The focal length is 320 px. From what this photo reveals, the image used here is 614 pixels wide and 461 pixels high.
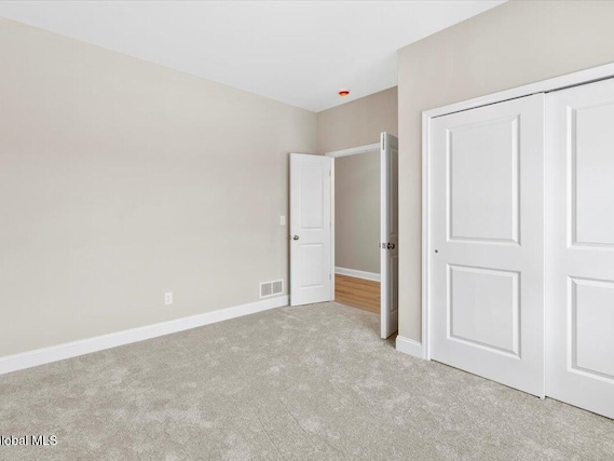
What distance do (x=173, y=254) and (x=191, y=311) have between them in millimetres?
665

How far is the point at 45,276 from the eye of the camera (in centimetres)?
257

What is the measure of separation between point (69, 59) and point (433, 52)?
3061mm

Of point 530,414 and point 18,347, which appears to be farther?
point 18,347

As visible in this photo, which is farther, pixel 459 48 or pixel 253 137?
pixel 253 137

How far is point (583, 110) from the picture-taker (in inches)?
81.6

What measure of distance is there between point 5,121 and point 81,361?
6.55 ft

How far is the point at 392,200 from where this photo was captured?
335cm

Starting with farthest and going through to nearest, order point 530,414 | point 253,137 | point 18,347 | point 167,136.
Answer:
point 253,137 → point 167,136 → point 18,347 → point 530,414

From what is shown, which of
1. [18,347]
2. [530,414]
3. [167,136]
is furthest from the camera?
[167,136]

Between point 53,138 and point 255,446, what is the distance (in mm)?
2795

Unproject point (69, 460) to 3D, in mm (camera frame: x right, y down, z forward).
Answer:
(-1177, 1137, 1549)

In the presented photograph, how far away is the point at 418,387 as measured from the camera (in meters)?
2.33

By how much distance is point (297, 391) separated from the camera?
223cm

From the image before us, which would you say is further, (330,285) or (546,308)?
(330,285)

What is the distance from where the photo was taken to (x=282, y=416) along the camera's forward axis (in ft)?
6.39

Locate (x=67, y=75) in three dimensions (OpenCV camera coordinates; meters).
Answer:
(-2.04, -1.32, 2.66)

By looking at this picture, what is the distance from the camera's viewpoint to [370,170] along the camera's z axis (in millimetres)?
6504

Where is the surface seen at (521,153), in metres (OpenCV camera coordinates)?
(1.46, -0.52, 2.28)

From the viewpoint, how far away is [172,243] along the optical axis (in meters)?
3.33

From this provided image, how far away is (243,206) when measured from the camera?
393 cm

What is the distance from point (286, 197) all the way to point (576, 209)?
3029mm

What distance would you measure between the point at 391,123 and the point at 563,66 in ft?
6.34
